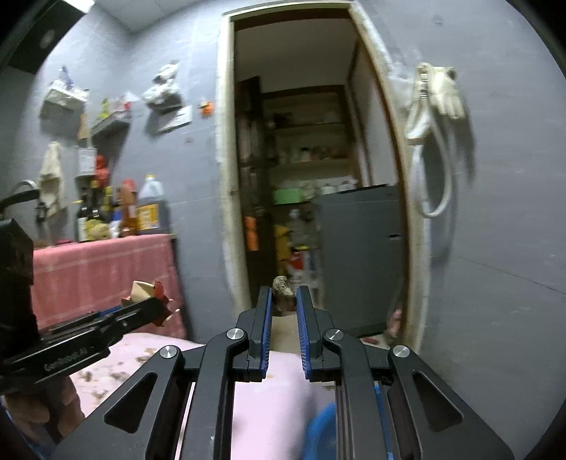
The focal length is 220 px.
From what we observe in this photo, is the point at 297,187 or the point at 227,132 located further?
the point at 297,187

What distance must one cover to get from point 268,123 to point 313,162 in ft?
2.04

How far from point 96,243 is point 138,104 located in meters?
0.84

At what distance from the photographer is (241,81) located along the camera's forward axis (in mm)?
1562

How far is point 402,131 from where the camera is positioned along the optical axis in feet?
2.23

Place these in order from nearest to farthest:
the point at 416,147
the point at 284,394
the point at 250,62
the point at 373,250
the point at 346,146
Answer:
the point at 284,394
the point at 416,147
the point at 373,250
the point at 250,62
the point at 346,146

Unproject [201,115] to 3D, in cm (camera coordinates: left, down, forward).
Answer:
(33.1, -50.1, 76.2)

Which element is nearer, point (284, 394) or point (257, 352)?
point (257, 352)

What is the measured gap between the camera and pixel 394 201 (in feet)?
3.49

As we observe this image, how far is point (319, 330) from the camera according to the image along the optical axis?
8.3 centimetres

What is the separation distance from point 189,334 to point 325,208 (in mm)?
893

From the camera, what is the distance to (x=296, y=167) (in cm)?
200.4

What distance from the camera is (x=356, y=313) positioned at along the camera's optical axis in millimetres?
1121

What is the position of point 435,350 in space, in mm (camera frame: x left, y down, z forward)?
(-688, 508, 681)

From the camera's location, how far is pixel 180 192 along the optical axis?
31.30 inches

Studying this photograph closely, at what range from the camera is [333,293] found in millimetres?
1122

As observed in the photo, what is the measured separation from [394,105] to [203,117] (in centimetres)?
78.3

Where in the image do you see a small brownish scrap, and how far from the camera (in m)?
[283, 289], 0.122 m
